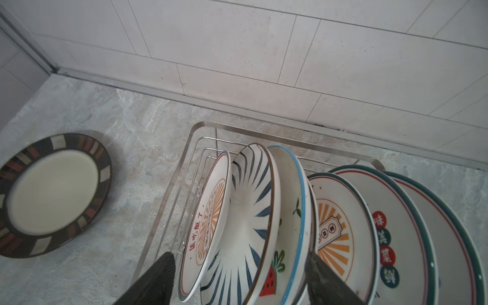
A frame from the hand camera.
Hit the red-character plate @ (391, 238) sideways toward the farthest side edge of the frame. Which way is that, right or left?
A: right B: left
-> B
If the red-character plate @ (391, 238) had to be moved to sit on the centre marker, should it go right or left?
A: left B: right
-> A
